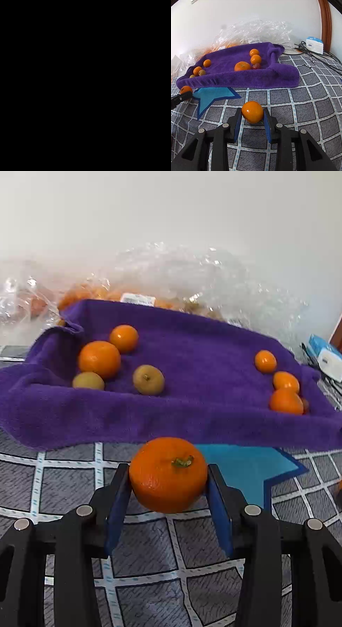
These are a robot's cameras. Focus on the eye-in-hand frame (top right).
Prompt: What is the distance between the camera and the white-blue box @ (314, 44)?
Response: Roughly 258 mm.

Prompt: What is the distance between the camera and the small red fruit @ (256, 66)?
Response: Roughly 193 mm.

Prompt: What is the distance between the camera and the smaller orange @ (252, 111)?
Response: Roughly 100 mm.

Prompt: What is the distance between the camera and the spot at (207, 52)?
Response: Roughly 385 mm.

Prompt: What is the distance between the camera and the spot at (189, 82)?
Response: Roughly 193 mm.

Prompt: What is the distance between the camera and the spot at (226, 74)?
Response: Roughly 165 mm.

